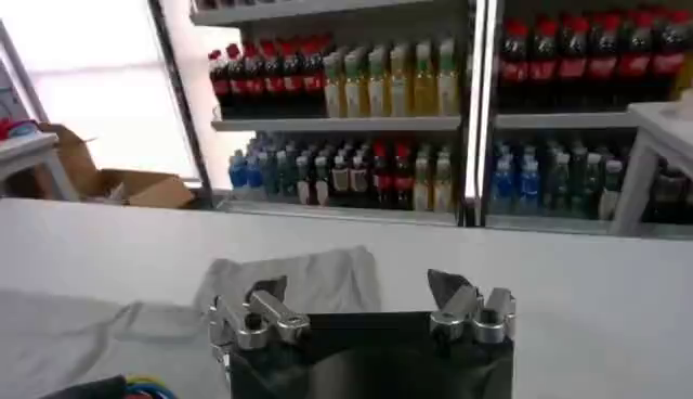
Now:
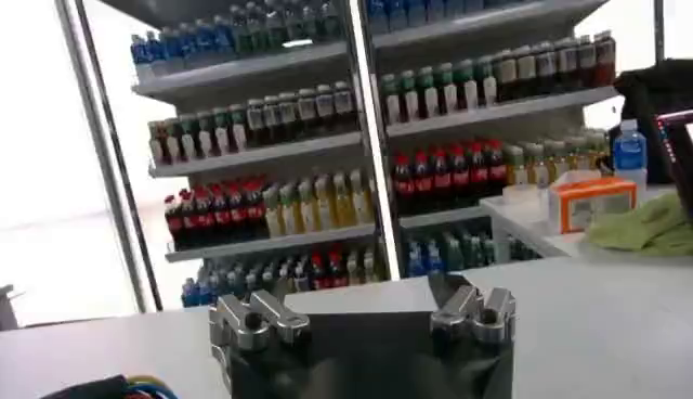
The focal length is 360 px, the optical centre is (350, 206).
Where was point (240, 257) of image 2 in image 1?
[294, 135]
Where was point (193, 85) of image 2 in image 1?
out of view
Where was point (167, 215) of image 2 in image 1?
[212, 74]
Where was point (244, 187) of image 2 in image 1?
[302, 47]
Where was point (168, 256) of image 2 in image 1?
[214, 124]
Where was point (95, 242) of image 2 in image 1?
[152, 96]
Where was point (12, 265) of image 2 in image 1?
[82, 109]
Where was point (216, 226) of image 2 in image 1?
[265, 94]
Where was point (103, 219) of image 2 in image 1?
[156, 70]
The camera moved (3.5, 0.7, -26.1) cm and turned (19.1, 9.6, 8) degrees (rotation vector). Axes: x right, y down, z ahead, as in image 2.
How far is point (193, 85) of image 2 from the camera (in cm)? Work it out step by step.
Same point in image 1: out of view, so can't triangulate
Depth ≈ 144.1 cm
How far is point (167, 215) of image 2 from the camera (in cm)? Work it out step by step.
Same point in image 1: (212, 74)
Lens distortion: small
Without the rotation = (212, 74) rotated by (-19.1, -9.6, -8) degrees = (138, 219)
Parallax in x = 138 - 167 = -29 px
Pixels from centre = 138 - 350 = -212 px
Depth = (focal length × move right - pixels from centre × move ahead) / parallax = (360 × 3.5 - (-212) × (-26.1)) / (-29) = (1260 - 5533.2) / (-29) = -4273.2 / (-29) = 147.4 cm
